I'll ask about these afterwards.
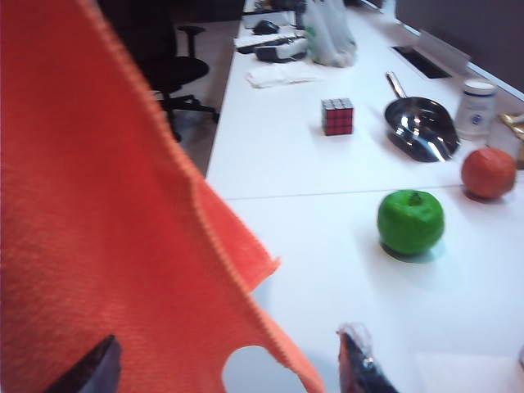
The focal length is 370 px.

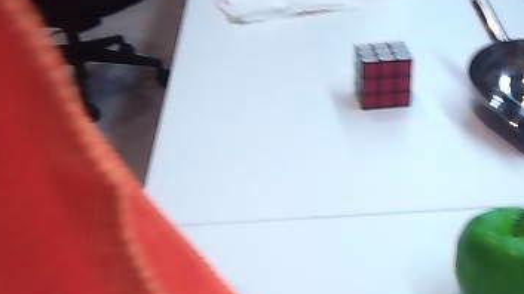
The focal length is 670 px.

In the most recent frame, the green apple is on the right.
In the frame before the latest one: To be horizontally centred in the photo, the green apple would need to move left.
